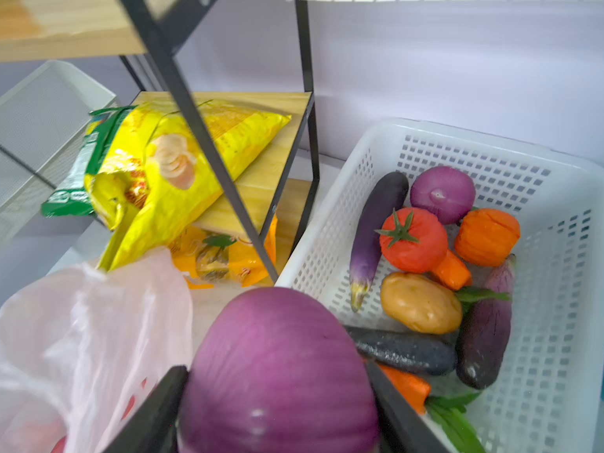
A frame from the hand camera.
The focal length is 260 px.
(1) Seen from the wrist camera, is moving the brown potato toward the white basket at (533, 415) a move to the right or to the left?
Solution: right
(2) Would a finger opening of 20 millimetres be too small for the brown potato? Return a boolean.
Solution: true
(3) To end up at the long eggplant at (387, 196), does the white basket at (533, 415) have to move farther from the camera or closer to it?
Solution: farther
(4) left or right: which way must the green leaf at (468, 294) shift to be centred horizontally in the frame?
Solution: left
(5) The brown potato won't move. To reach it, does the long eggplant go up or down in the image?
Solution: down
